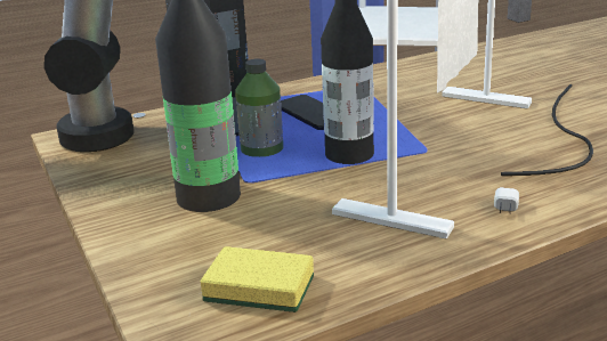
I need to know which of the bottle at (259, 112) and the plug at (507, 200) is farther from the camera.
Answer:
bottle
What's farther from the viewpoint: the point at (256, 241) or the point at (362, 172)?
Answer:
point at (362, 172)
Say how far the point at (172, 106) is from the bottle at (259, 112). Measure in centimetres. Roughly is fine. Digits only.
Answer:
19
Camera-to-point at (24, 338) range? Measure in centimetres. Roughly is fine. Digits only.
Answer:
194
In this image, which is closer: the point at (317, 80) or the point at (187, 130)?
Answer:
point at (187, 130)
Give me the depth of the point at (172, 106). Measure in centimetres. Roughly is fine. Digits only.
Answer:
97
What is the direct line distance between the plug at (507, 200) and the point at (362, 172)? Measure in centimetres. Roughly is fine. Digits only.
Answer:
23
